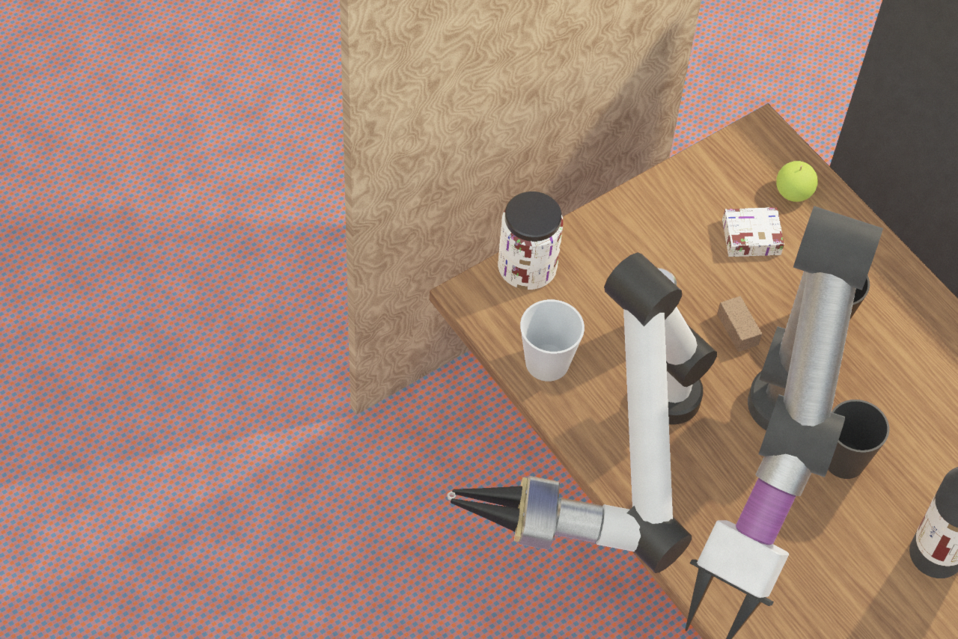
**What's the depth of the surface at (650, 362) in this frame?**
Its depth is about 244 centimeters.

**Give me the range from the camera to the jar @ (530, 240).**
Roughly 281 centimeters from the viewpoint.

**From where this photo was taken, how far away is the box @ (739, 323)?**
The camera is 286 centimeters from the box @ (739, 323).

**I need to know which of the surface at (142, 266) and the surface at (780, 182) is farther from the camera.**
The surface at (142, 266) is more distant.

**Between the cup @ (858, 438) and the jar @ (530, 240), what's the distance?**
Roughly 55 centimeters in a straight line.

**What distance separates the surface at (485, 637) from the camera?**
The depth is 331 centimeters.

